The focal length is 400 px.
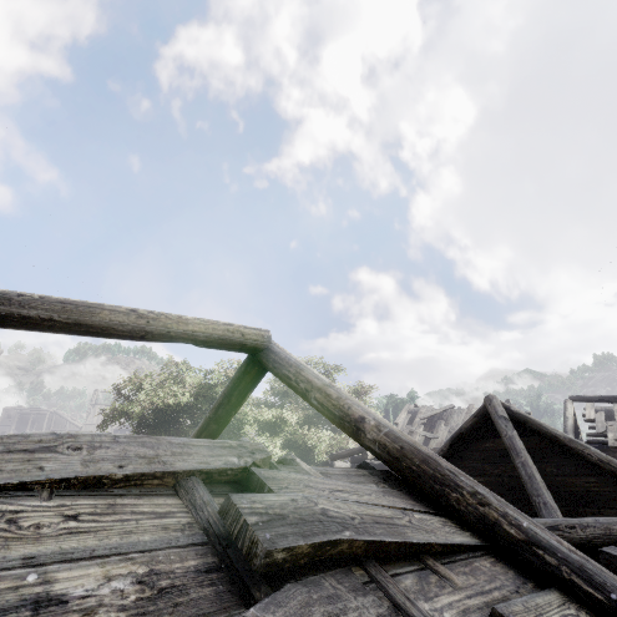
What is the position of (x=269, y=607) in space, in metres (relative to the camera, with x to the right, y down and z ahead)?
(-0.17, 1.29, 1.85)

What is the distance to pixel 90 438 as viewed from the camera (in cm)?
262

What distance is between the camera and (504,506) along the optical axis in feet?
12.5

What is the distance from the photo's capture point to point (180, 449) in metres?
2.92

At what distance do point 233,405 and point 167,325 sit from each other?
2.17 metres

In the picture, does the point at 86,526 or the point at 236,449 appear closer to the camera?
the point at 86,526

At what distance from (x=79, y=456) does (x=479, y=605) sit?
104 inches

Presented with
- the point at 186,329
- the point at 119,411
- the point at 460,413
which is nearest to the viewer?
the point at 186,329

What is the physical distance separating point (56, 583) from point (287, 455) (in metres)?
2.51

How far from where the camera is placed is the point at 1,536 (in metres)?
1.82

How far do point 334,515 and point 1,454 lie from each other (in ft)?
6.38

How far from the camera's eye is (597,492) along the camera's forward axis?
10688mm

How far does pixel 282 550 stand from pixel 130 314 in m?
4.15

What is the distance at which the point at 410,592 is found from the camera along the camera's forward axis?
257 cm

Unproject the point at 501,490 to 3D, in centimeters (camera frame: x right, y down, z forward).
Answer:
(569, 534, 1232)

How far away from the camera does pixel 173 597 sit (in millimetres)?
1874

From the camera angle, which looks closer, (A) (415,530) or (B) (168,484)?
(B) (168,484)

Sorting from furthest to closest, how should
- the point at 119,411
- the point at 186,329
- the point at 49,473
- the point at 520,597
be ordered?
the point at 119,411 → the point at 186,329 → the point at 520,597 → the point at 49,473

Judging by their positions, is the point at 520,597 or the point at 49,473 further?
the point at 520,597

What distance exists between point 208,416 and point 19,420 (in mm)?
76196

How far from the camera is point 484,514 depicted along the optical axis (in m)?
3.80

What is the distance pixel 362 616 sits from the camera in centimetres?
213

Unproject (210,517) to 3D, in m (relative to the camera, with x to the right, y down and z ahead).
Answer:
(-0.58, 1.21, 2.44)
